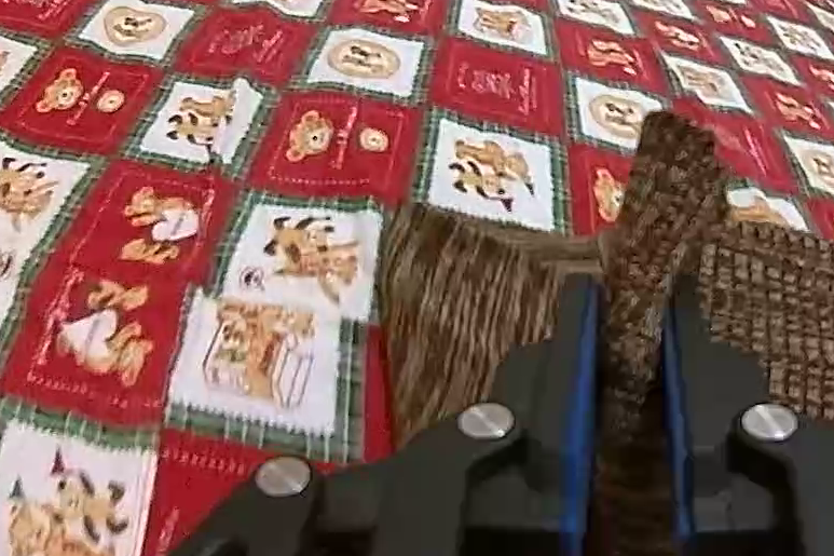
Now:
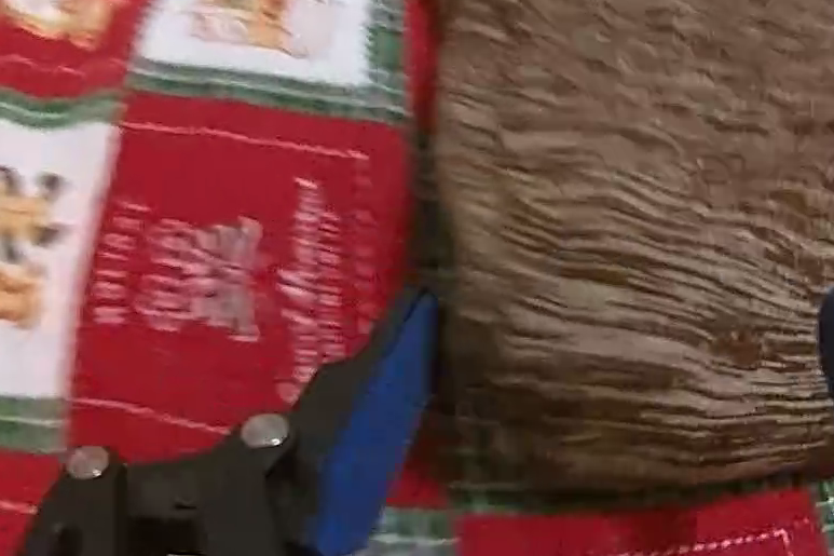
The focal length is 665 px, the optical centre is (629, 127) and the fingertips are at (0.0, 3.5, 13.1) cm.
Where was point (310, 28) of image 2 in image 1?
[292, 381]
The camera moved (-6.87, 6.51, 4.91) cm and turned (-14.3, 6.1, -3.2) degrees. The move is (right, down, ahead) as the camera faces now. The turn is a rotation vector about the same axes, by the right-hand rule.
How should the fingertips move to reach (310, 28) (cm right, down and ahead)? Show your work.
Same point in image 1: (292, 381)
Lens distortion: too large to triangulate
Depth by eye: about 18.0 cm
Right of the camera: about -9.5 cm
Down from the camera: about -2.9 cm
Offset = (right, down, depth) - fingertips = (-9.5, -2.9, 18.0) - (0.0, 3.5, 13.1) = (-9.5, -6.4, 4.9) cm
Would the fingertips close on that exact spot? no
